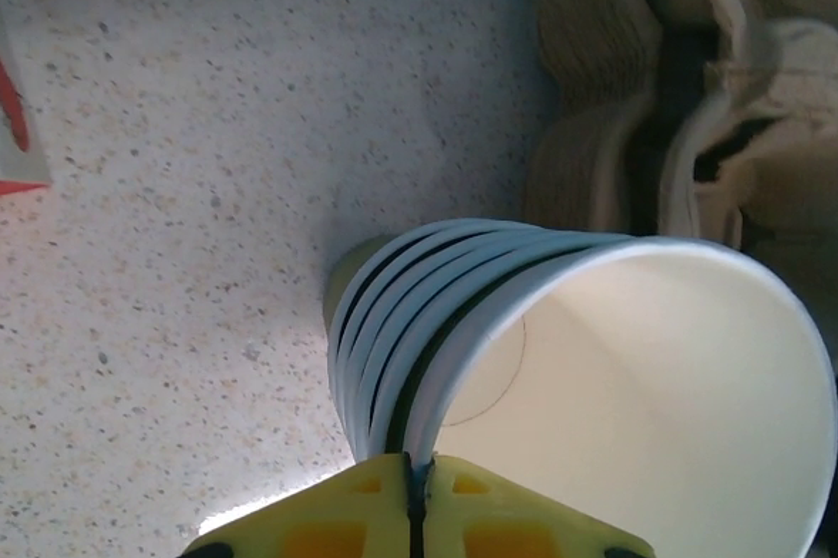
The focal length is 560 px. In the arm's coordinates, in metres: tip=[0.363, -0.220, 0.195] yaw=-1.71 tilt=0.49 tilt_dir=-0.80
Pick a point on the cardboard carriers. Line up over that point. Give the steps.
Cardboard carriers: pixel (666, 84)
Spot straight below the gripper: (378, 429)
Gap right in the image: about 0.114 m
Gap up in the image: about 0.093 m
Image right, in the arm's axes = (cos(yaw), sin(yaw)) = (cos(-1.71), sin(-1.71)) = (-0.139, -0.990)
Image up, in the arm's axes = (-sin(yaw), cos(yaw)) = (0.990, -0.139)
Move = gap right * image right + gap up * image up = 0.114 * (-0.139, -0.990) + 0.093 * (0.990, -0.139) = (0.076, -0.126) m
Target = tip + move = (0.363, -0.220) + (0.076, -0.126) = (0.439, -0.346) m
Distance to move = sqrt(0.076^2 + (-0.126)^2) = 0.147 m
Lined up to begin with (within 0.02 m)? 0.147 >= 0.02, so no
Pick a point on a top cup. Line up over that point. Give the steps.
Top cup: pixel (638, 383)
Spot straight below the gripper: (378, 429)
Gap right in the image: about 0.073 m
Gap up in the image: about 0.002 m
Image right, in the arm's axes = (cos(yaw), sin(yaw)) = (cos(-1.71), sin(-1.71)) = (-0.139, -0.990)
Image up, in the arm's axes = (-sin(yaw), cos(yaw)) = (0.990, -0.139)
Move = gap right * image right + gap up * image up = 0.073 * (-0.139, -0.990) + 0.002 * (0.990, -0.139) = (-0.008, -0.073) m
Target = tip + move = (0.363, -0.220) + (-0.008, -0.073) = (0.355, -0.293) m
Distance to move = sqrt((-0.008)^2 + (-0.073)^2) = 0.073 m
Lined up to begin with (within 0.02 m)? 0.073 >= 0.02, so no
